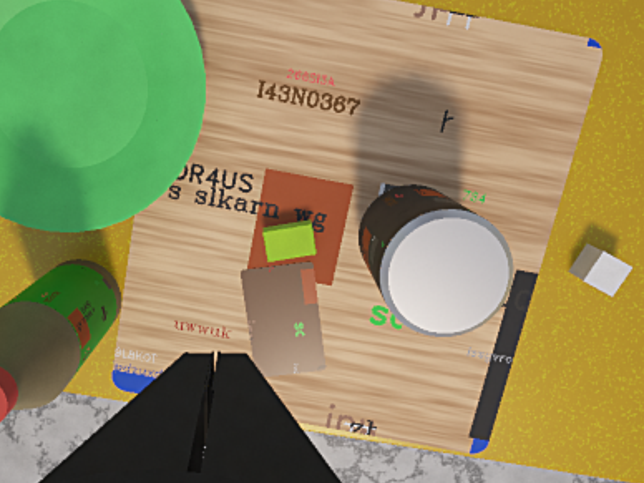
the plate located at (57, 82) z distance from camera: 417 millimeters
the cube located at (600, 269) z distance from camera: 452 millimeters
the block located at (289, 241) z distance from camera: 441 millimeters
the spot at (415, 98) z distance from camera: 440 millimeters
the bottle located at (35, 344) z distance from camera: 329 millimeters
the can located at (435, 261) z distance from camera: 352 millimeters
